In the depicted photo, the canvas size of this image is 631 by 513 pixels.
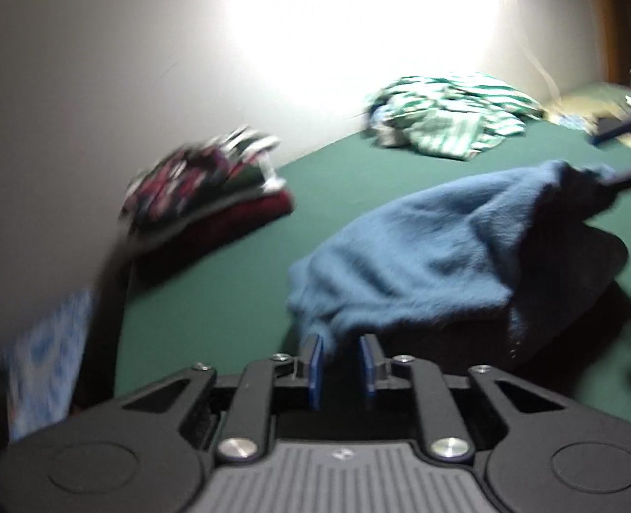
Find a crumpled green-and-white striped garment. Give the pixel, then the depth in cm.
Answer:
(446, 121), 55.0 cm

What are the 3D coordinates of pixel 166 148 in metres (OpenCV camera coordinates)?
(-0.300, -0.212, 0.658)

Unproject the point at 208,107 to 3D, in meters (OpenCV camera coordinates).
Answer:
(-0.216, -0.293, 0.654)

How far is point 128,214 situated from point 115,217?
0.23m

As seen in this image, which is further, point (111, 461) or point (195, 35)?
point (195, 35)

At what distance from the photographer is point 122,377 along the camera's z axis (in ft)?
1.23

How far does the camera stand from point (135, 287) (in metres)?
0.54

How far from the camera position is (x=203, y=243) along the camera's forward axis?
0.52 metres

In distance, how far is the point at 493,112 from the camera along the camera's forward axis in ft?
1.83

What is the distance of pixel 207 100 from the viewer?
0.65 metres

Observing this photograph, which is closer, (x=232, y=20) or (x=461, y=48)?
(x=232, y=20)

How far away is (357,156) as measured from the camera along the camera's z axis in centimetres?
65.9

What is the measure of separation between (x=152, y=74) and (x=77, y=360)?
0.53 metres

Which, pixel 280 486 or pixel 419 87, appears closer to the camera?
pixel 280 486

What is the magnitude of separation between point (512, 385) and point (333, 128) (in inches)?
29.93

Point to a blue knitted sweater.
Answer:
(431, 251)

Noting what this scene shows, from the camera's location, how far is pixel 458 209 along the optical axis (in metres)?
0.27

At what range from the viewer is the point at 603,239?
0.716ft

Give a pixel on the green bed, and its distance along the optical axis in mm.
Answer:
[217, 297], 440 mm

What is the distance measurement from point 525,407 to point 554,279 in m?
0.18
